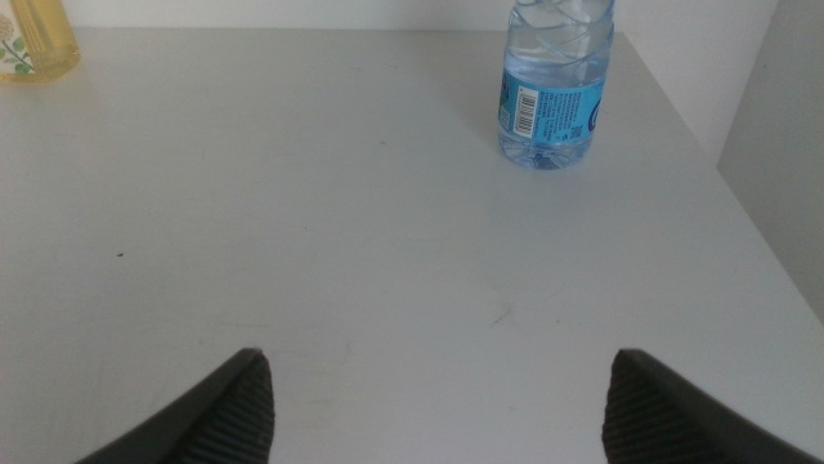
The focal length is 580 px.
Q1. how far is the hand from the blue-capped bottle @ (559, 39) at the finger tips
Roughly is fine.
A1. 28 cm

